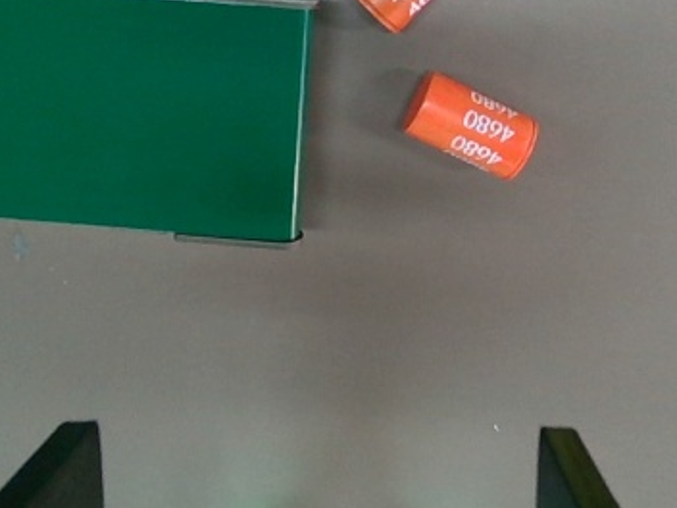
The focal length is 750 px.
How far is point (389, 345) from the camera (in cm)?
59.8
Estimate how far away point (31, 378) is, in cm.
60.7
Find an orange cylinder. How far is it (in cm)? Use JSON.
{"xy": [468, 124], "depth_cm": 49.0}
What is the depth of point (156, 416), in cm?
62.2
